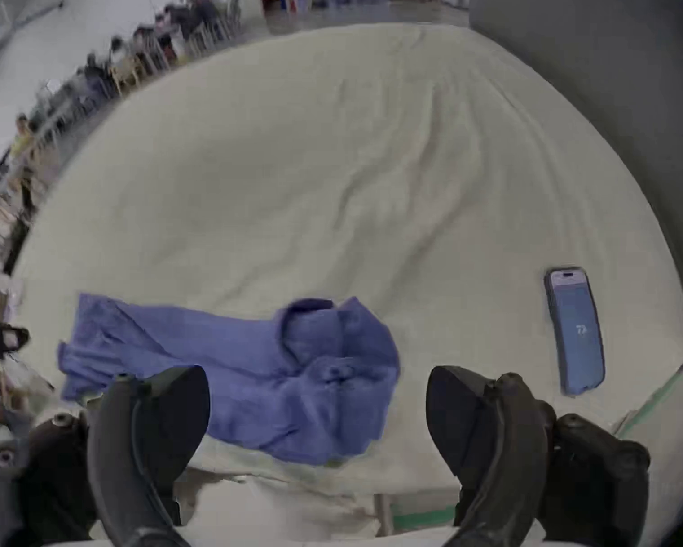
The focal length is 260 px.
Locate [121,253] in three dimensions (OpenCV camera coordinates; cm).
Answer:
(-43.4, -3.1, 37.9)

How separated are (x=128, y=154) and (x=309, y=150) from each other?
684 mm

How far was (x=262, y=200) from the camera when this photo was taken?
37.5 cm

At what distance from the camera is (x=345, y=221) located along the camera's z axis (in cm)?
34.0

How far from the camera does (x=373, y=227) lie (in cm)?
33.2

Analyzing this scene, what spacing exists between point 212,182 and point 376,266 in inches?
13.42

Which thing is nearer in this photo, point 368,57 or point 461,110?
point 461,110

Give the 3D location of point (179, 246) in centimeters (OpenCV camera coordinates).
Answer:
(-26.4, -4.1, 36.1)

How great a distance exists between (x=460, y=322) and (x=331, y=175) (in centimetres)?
27.9

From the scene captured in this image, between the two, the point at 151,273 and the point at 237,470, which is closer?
the point at 237,470

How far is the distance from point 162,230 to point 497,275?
0.535m

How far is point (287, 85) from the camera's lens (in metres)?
0.563

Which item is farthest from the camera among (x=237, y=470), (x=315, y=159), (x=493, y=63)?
(x=493, y=63)

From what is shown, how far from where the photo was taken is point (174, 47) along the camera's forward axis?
8.031 feet

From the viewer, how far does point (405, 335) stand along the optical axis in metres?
0.271

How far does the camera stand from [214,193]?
1.311ft

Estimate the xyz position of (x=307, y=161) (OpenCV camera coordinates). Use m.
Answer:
(-0.056, -0.188, 0.400)

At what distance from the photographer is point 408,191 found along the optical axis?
13.80 inches

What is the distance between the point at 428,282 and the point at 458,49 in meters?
0.901

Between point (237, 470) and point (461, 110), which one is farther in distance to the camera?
point (461, 110)

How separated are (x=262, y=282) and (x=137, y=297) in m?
0.235

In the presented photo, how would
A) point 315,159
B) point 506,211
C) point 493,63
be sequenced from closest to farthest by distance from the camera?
point 506,211, point 315,159, point 493,63

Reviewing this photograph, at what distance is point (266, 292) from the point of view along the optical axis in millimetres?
313
